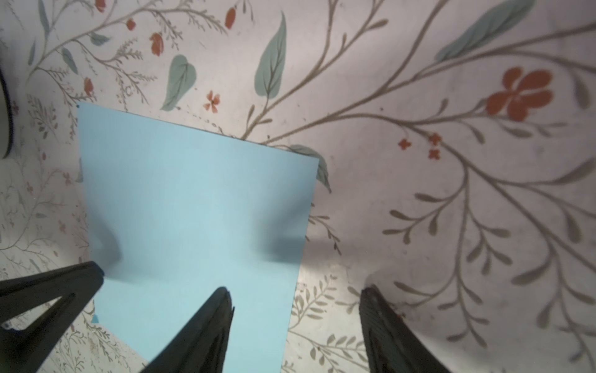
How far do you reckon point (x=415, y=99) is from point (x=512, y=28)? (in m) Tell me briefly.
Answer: Between point (x=415, y=99) and point (x=512, y=28), the distance is 0.031 m.
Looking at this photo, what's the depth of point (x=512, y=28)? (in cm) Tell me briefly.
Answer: Measured from the camera, point (x=512, y=28) is 6.4 cm away.
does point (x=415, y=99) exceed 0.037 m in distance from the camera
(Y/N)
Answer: Y
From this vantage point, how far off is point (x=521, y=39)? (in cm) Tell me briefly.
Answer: From where the picture was taken, point (x=521, y=39) is about 6.4 cm away.
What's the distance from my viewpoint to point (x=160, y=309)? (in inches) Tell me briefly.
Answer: The depth of point (x=160, y=309) is 6.4 in.
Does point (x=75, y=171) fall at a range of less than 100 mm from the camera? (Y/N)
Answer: N
